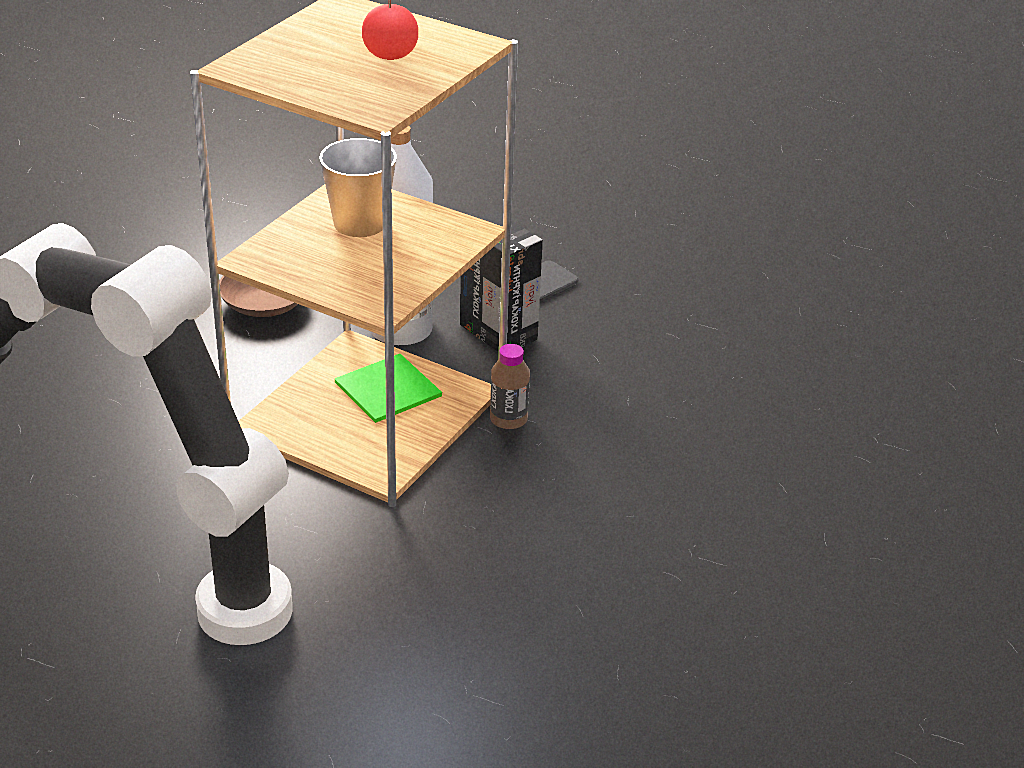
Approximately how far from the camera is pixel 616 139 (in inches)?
105.69

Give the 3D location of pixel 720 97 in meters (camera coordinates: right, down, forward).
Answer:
(0.368, -0.506, 2.820)

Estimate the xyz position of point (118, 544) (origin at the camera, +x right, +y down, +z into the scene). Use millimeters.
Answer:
(-459, 187, 1863)

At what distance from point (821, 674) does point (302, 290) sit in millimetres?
723

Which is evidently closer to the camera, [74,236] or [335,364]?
[74,236]

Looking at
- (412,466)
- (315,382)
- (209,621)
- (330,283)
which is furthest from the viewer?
(315,382)

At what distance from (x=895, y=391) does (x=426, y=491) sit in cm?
66.2

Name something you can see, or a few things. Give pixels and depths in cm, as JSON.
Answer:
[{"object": "bottle", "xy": [509, 388], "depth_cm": 201.8}, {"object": "tile", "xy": [373, 387], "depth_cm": 209.0}]

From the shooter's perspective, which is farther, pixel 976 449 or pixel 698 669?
pixel 976 449

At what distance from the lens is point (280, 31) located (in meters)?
1.81

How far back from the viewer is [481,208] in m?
2.49

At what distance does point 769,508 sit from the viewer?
1.95m

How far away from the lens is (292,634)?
5.768 feet

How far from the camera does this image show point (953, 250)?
2439mm

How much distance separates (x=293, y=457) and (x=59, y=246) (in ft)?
1.33

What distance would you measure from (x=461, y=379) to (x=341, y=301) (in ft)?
1.11

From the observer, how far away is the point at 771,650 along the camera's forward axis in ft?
5.78

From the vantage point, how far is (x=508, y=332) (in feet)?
7.10
